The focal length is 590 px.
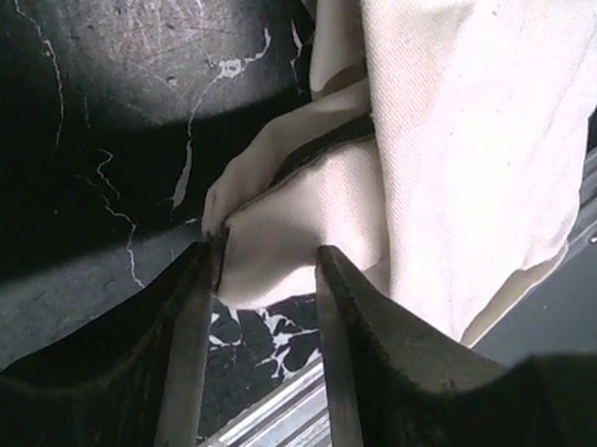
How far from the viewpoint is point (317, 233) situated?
154 mm

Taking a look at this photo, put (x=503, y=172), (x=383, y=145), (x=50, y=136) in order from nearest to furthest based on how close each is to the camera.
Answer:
(x=50, y=136)
(x=383, y=145)
(x=503, y=172)

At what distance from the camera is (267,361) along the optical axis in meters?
0.227

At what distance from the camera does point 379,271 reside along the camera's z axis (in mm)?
178

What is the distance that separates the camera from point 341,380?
0.100 meters

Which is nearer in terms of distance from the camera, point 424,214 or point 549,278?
point 424,214

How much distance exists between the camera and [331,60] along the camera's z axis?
5.79 inches

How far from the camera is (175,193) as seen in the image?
0.491ft

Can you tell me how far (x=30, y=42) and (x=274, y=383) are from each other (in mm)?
172

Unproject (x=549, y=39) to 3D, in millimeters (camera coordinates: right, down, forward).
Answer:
(78, -57, 181)

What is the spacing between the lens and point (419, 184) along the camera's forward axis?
0.515 feet

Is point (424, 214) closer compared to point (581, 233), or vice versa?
point (424, 214)

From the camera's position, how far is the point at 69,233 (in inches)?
5.36

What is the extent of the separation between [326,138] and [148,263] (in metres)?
0.058

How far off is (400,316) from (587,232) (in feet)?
1.080

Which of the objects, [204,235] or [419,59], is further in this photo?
[204,235]

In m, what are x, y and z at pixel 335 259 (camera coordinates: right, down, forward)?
(0.008, 0.008, 0.132)

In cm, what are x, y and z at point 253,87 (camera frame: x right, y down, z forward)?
(-1.1, -3.4, 14.6)

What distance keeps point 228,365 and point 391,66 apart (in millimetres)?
127

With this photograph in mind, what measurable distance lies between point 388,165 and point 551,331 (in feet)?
1.222

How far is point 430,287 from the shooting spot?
0.196m

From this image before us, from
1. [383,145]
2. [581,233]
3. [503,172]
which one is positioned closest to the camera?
[383,145]

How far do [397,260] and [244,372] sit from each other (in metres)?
0.083
